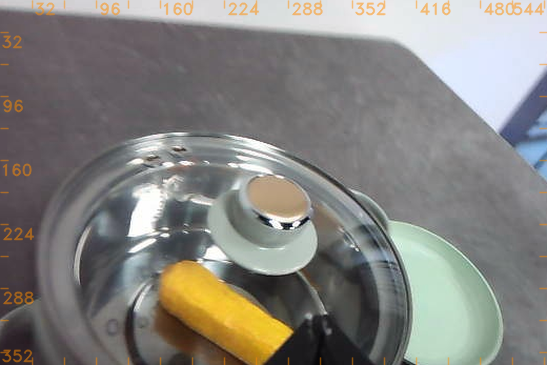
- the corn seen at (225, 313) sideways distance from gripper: left 0.07 metres
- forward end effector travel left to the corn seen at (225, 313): 0.18 metres
